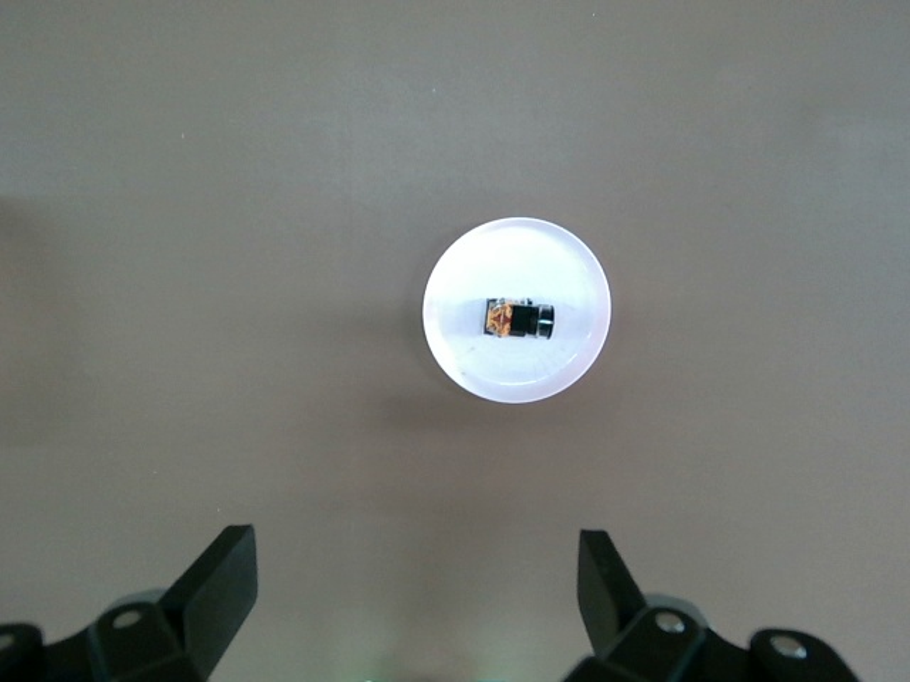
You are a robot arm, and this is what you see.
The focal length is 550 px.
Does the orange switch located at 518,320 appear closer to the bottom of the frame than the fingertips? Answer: No.
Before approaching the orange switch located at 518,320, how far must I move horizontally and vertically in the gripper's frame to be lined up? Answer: Right 72 millimeters, then up 39 millimeters.
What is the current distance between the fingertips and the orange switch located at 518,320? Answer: 386 millimeters.
